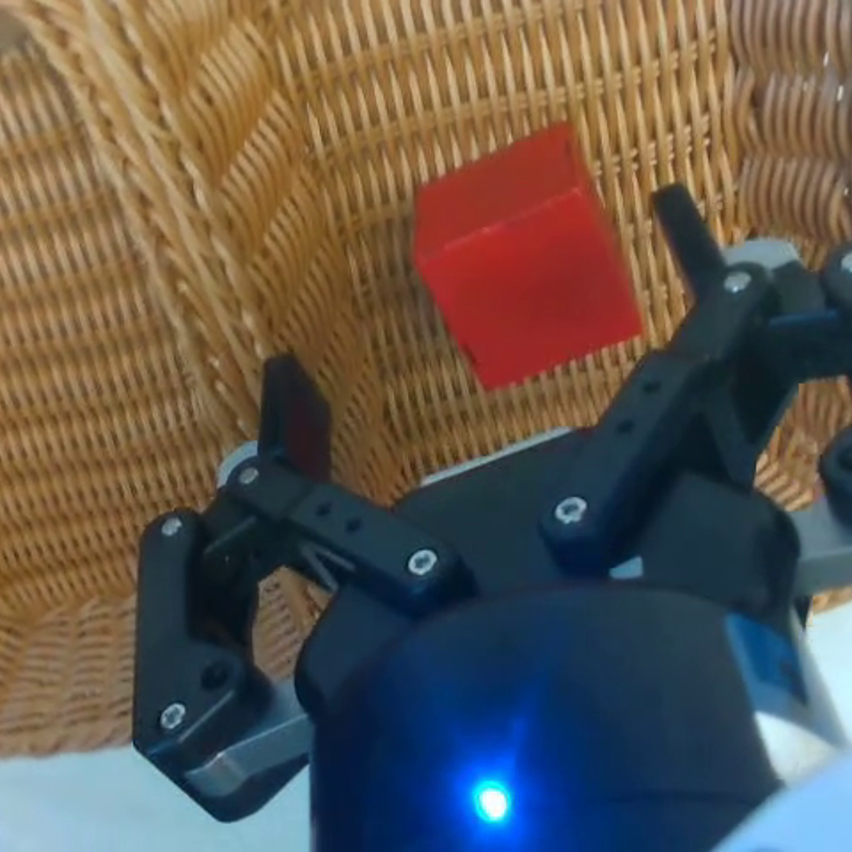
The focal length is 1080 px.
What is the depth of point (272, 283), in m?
0.321
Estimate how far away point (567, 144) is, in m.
0.309
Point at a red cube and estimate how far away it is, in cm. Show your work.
Position in the image: (519, 261)
Edges: (479, 161), (560, 364)
Size in pixels = √((560 − 479)² + (364 − 161)²) = 219 px
Physical size ≈ 6.6 cm
Depth = focal length × physical size ÷ size in pixels = 1080 × 6.6 ÷ 219 = 32.5 cm
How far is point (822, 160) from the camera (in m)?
0.299
